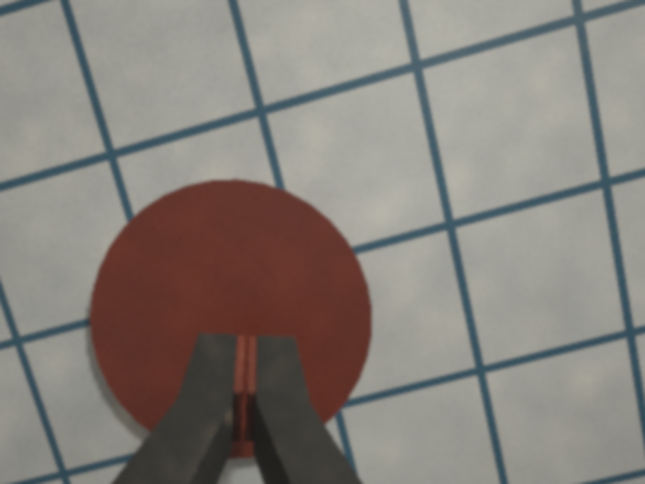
The spot at pixel (x=358, y=327) appears at a camera distance of 14.0 cm.
Along the camera's viewing axis, the coaster at (x=228, y=285) is 13.5 cm out.
The estimated distance from the spot at pixel (x=556, y=450) to the coaster at (x=228, y=285) is 12.0 cm.
